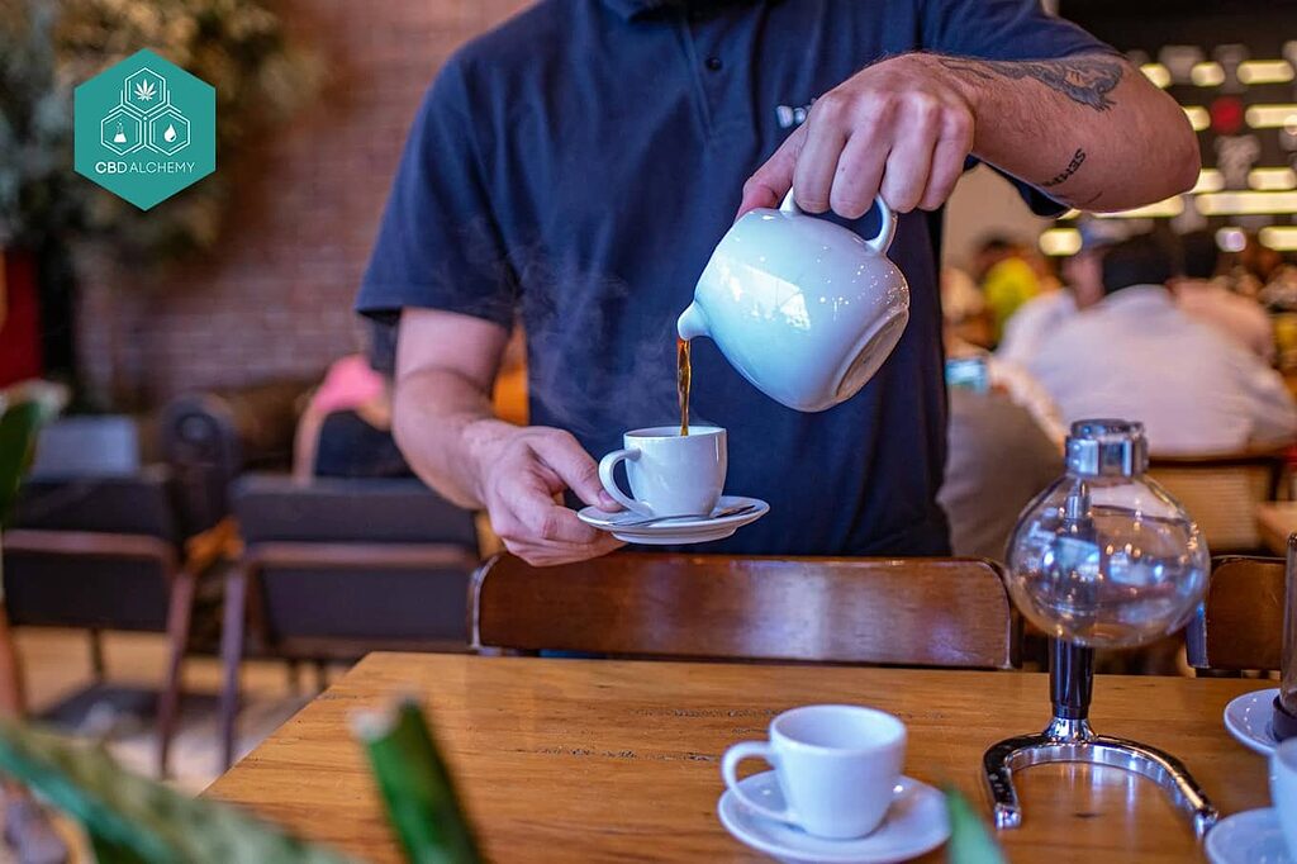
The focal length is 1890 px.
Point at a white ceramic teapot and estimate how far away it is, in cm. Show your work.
Location: (802, 305)
Edge pixels: (695, 289), (908, 318)
Span in the image = sqrt((908 - 695)^2 + (318 - 289)^2) = 215 px
Actual span: about 14.6 cm
Depth = focal length * actual span / span in the image = 1890 * 14.6 / 215 = 128.3 cm
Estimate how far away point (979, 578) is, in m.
1.52
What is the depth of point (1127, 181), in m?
1.49
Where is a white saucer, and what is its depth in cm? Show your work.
Location: (678, 527)
Edge pixels: (576, 517), (768, 511)
Span in the image = sqrt((768 - 576)^2 + (517 - 511)^2) = 192 px
Actual span: about 13.7 cm
Depth = focal length * actual span / span in the image = 1890 * 13.7 / 192 = 134.9 cm
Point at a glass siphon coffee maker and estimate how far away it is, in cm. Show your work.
Location: (1098, 603)
Edge pixels: (1017, 825), (1115, 421)
Span in the image = sqrt((1115 - 1017)^2 + (825 - 421)^2) = 416 px
Actual span: about 26.0 cm
Depth = focal length * actual span / span in the image = 1890 * 26.0 / 416 = 118.1 cm
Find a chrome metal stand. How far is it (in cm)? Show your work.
Location: (1086, 746)
Edge pixels: (1006, 739), (1219, 813)
Span in the image = sqrt((1219 - 1006)^2 + (813 - 739)^2) = 225 px
Actual span: about 14.8 cm
Depth = focal length * actual span / span in the image = 1890 * 14.8 / 225 = 124.3 cm
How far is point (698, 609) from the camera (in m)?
1.57
